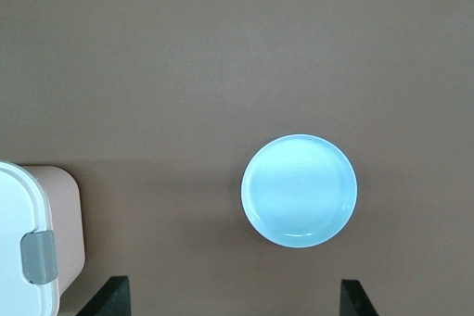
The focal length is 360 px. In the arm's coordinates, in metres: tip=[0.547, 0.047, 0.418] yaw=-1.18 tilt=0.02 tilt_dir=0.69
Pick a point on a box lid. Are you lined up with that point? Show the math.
Box lid: at (11, 295)
Spot straight below the gripper: (254, 169)
Gap right in the image ≈ -0.301 m
Gap up in the image ≈ -0.134 m
Image right, in the arm's axes = (cos(yaw), sin(yaw)) = (cos(-1.18), sin(-1.18)) = (0.381, -0.925)
Image up, in the arm's axes = (-sin(yaw), cos(yaw)) = (0.925, 0.381)
Move = gap right × image right + gap up × image up = -0.301 × (0.381, -0.925) + (-0.134) × (0.925, 0.381) = (-0.239, 0.227) m
Target = tip + move = (0.547, 0.047) + (-0.239, 0.227) = (0.308, 0.274) m
Distance to move = √((-0.239)² + 0.227²) = 0.330 m
Lined up (within 0.02 m)? 0.330 ≥ 0.02, so no
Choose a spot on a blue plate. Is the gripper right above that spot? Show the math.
Blue plate: at (300, 190)
Spot straight below the gripper: (254, 169)
Gap right in the image ≈ 0.074 m
Gap up in the image ≈ -0.037 m
Image right, in the arm's axes = (cos(yaw), sin(yaw)) = (cos(-1.18), sin(-1.18)) = (0.381, -0.925)
Image up, in the arm's axes = (-sin(yaw), cos(yaw)) = (0.925, 0.381)
Move = gap right × image right + gap up × image up = 0.074 × (0.381, -0.925) + (-0.037) × (0.925, 0.381) = (-0.006, -0.083) m
Target = tip + move = (0.547, 0.047) + (-0.006, -0.083) = (0.541, -0.036) m
Distance to move = √((-0.006)² + (-0.083)²) = 0.083 m
Lined up (within 0.02 m)? 0.083 ≥ 0.02, so no
